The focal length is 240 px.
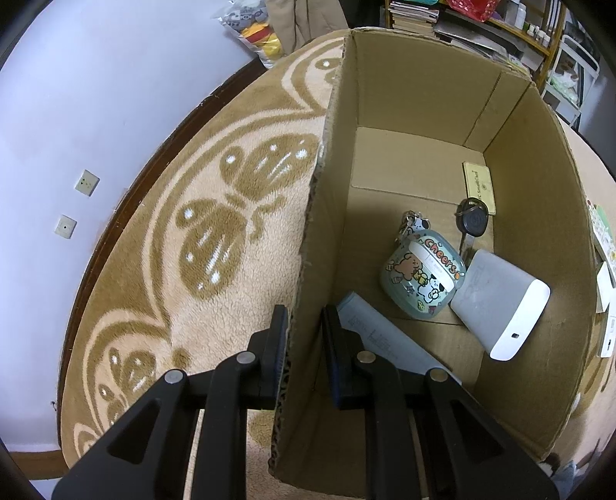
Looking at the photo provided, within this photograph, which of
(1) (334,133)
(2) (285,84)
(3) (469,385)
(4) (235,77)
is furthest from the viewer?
(4) (235,77)

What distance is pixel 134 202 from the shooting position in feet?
2.817

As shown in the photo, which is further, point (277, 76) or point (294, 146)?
point (277, 76)

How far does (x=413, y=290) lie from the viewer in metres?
0.142

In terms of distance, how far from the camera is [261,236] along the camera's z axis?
0.210 meters

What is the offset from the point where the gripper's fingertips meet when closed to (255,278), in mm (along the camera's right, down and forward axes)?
(-41, -12, 69)

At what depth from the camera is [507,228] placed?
142 mm

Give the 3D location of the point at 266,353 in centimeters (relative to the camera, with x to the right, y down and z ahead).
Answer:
(-1.4, 3.8, 8.2)

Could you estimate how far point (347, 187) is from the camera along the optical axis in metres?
0.180

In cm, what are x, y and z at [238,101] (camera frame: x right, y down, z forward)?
(-9.7, -21.9, 28.8)

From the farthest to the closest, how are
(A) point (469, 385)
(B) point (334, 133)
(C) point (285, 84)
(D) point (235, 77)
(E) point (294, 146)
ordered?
(D) point (235, 77), (C) point (285, 84), (E) point (294, 146), (A) point (469, 385), (B) point (334, 133)

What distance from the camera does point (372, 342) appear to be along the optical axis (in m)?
0.138

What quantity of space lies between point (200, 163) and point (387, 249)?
235 mm

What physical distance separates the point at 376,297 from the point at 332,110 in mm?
131

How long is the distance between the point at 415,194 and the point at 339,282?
0.320 feet

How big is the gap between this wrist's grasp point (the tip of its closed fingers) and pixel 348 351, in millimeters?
49

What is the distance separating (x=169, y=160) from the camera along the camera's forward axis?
0.905m

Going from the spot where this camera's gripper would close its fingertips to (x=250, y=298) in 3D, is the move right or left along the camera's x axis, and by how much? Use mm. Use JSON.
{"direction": "left", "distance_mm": 46}

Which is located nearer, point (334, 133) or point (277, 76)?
point (334, 133)

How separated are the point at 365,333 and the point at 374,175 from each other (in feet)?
0.423

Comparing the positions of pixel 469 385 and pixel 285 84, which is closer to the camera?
pixel 469 385

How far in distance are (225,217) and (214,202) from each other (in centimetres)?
2.7

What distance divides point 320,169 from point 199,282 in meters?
0.180

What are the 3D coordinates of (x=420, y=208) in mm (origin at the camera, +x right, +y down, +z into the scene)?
(96, -35, 177)

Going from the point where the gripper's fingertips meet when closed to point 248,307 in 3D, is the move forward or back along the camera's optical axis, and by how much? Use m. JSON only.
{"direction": "forward", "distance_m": 0.062}

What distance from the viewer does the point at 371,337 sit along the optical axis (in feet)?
0.456

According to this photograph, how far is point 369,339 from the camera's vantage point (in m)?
0.139
